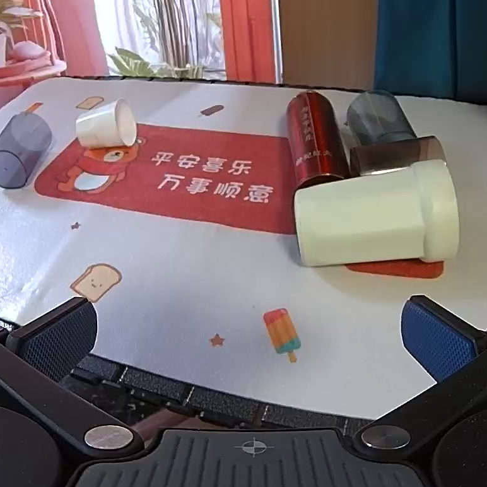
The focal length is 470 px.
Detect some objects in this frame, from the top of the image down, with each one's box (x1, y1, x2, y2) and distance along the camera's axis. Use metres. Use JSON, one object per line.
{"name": "red metal can", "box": [286, 91, 349, 189], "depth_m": 0.477}
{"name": "gray transparent cup", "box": [346, 91, 416, 145], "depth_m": 0.531}
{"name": "white paper cup", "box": [76, 99, 137, 148], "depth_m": 0.592}
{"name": "white paper cup", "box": [294, 160, 459, 266], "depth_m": 0.371}

